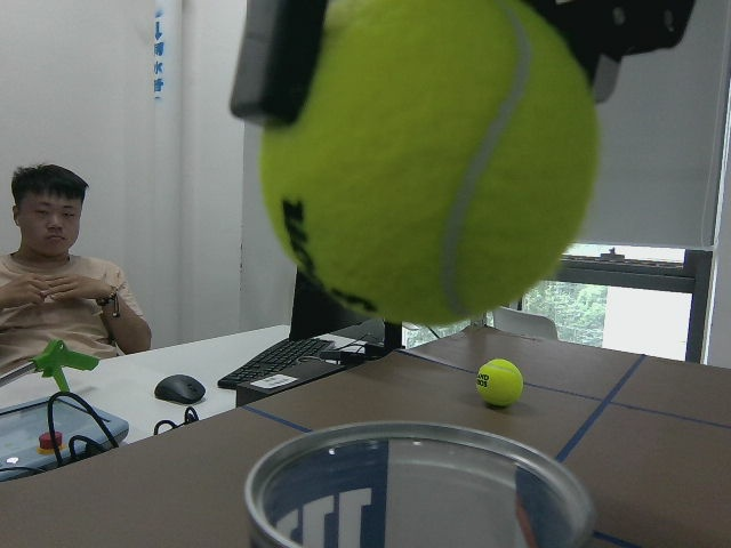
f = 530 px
Between pixel (229,357) and pixel (202,478), the greater distance from the camera belongs to pixel (229,357).
In the depth comparison of pixel (119,371) and pixel (642,386), the closer one is pixel (642,386).
By my estimate, pixel (38,304) is 59.1 inches from the camera.
The 3D distance between pixel (484,395) and pixel (202,478) comes to 16.6 inches.
Taking depth into account, pixel (229,357) and pixel (408,54) are 51.6 inches apart.
Of pixel (408,54) and pixel (484,395), the one nearer the lens is pixel (408,54).
The straight-line distance between pixel (119,371) and pixel (38,304) is 19.6 inches.
